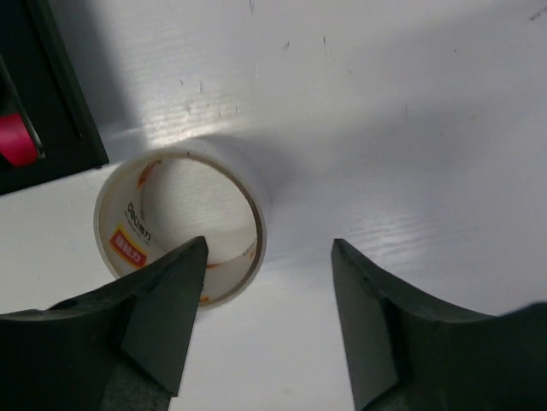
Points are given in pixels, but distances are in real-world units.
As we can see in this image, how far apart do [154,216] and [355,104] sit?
0.137 metres

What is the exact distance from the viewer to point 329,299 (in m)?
0.218

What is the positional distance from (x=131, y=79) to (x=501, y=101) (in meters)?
0.205

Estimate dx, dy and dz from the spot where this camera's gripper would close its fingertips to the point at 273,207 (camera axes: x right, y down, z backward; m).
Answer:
(0.001, -0.016, -0.054)

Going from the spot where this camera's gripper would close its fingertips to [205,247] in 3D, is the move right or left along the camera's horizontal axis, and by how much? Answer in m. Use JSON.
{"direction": "left", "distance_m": 0.028}

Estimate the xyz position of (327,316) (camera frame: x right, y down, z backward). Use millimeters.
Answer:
(31, 75, -222)

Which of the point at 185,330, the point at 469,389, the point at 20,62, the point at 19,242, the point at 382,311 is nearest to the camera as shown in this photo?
the point at 469,389

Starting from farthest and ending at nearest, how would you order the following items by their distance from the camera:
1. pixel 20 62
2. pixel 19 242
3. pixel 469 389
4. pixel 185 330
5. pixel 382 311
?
pixel 19 242 → pixel 20 62 → pixel 185 330 → pixel 382 311 → pixel 469 389

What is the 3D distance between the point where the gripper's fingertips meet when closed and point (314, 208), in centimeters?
6.1

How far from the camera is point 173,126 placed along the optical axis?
193mm

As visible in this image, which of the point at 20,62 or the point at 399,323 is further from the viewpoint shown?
the point at 20,62

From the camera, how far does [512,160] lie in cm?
19.0

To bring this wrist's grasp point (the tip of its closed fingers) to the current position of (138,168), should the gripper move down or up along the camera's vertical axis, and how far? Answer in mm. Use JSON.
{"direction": "up", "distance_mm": 36}

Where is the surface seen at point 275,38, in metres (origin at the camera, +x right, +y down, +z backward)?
(-0.003, -0.087, -0.178)

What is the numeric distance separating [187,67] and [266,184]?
0.257 feet

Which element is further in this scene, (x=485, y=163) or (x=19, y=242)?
(x=19, y=242)

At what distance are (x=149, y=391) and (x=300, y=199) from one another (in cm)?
13.3

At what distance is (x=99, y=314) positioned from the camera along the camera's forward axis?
0.217ft

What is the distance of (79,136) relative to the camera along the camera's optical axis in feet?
0.534

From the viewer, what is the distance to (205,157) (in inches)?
6.08

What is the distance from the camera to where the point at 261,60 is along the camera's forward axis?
7.13 inches

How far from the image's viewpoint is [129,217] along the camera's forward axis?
18.7 centimetres

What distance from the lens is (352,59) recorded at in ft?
0.588

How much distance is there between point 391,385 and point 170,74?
0.180 meters

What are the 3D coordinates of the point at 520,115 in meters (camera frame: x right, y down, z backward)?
(0.132, -0.048, -0.183)

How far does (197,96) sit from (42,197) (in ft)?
0.390

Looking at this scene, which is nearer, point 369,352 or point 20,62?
point 369,352
